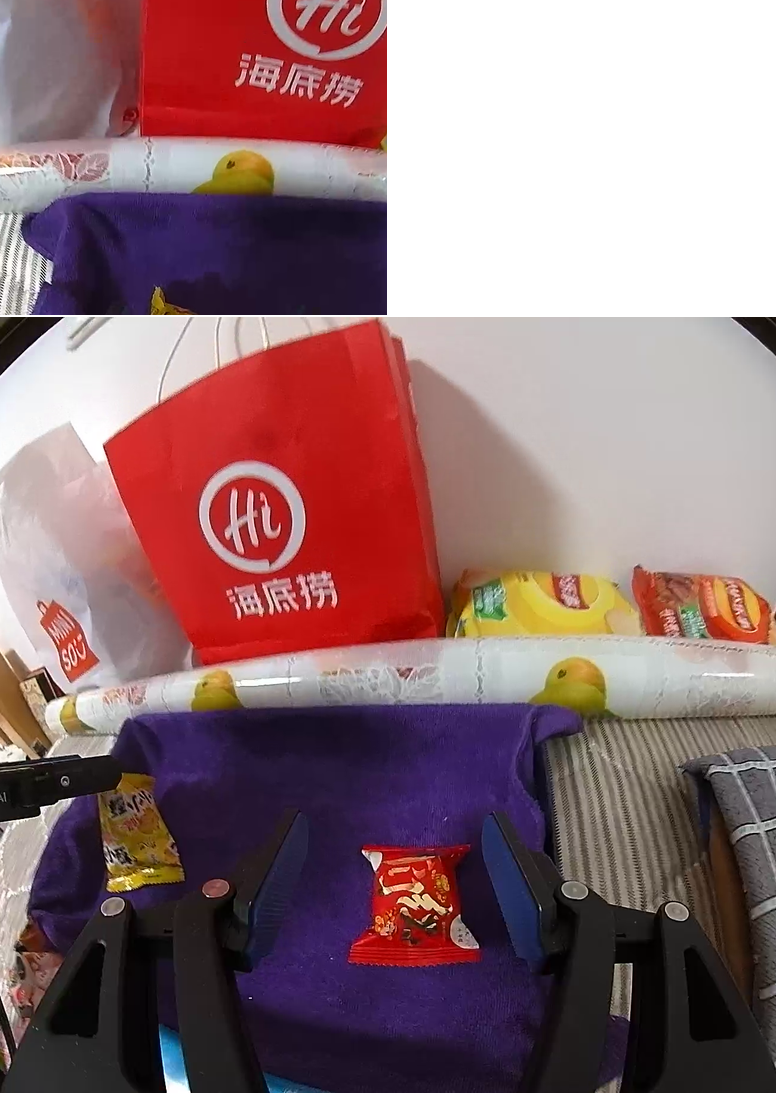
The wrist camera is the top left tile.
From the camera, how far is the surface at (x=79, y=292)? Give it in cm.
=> It's about 15.2 centimeters away.
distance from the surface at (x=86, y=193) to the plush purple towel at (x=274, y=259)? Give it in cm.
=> Estimated: 13.3 centimeters.
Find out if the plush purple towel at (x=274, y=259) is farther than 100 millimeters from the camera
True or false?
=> True.
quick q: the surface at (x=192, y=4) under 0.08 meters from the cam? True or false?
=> False.
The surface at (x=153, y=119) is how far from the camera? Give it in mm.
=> That's 248 millimeters.
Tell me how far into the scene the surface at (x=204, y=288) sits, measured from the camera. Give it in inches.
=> Roughly 7.6 inches.
